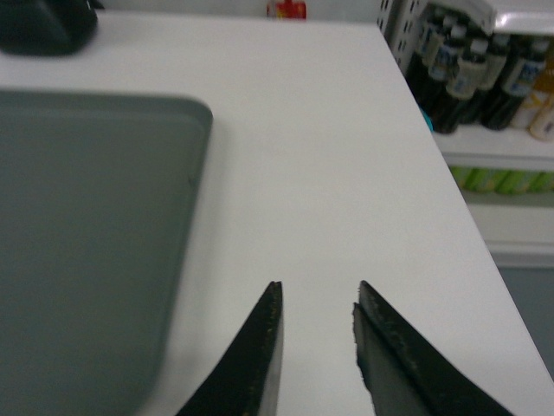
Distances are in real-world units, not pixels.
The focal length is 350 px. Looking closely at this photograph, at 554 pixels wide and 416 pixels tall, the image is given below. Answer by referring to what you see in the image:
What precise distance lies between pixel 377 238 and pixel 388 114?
15.3 centimetres

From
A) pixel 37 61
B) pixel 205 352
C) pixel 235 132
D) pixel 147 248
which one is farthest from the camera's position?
pixel 37 61

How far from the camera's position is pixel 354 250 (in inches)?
8.63

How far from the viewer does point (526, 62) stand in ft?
2.39

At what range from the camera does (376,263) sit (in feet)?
0.70

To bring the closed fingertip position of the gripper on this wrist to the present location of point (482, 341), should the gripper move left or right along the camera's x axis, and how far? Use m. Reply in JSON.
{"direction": "right", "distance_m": 0.099}

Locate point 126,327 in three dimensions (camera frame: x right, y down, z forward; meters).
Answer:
(-0.078, 0.057, 0.174)

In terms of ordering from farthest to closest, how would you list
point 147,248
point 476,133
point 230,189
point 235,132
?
1. point 476,133
2. point 235,132
3. point 230,189
4. point 147,248

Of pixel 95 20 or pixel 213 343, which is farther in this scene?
pixel 95 20

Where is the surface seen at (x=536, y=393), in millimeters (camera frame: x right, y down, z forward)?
(125, 88, 170)

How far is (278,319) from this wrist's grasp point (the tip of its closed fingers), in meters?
0.01

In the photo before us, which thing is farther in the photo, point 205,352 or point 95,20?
point 95,20

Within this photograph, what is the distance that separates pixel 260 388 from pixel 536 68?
3.047ft

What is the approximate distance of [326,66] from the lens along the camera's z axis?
15.03 inches

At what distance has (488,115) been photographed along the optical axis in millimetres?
829

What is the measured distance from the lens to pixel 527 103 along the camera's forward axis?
2.633ft

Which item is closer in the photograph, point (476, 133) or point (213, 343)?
point (213, 343)

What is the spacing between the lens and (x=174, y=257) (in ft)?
0.66

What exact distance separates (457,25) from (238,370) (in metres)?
0.89

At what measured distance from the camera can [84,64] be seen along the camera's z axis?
1.158ft

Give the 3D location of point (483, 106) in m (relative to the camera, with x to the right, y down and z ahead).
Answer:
(0.484, -0.260, 0.826)

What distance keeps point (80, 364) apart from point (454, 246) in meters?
0.22

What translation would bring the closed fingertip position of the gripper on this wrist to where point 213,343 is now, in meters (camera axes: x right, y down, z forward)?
(-0.044, 0.042, 0.073)

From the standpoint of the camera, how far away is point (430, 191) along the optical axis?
0.851ft

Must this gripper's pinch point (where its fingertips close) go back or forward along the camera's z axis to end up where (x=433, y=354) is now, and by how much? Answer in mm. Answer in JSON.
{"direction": "back", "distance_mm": 30}

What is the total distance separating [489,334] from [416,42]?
2.964 feet

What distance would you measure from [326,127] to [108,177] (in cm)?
18.0
